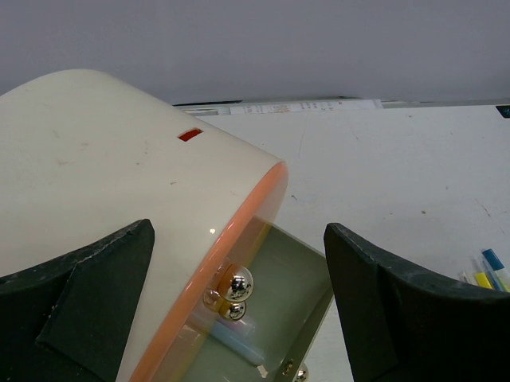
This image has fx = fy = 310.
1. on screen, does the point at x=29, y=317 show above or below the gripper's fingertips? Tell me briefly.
In the image, the point at x=29, y=317 is below the gripper's fingertips.
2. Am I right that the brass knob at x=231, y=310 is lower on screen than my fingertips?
Yes.
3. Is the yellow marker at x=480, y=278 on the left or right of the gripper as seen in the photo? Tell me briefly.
Relative to the gripper, the yellow marker at x=480, y=278 is on the right.
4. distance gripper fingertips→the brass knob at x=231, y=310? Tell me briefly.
Distance from the claw tips to the brass knob at x=231, y=310 is estimated at 11.7 cm.
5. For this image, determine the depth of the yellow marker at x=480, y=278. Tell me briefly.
The distance between the lens and the yellow marker at x=480, y=278 is 43.2 cm.
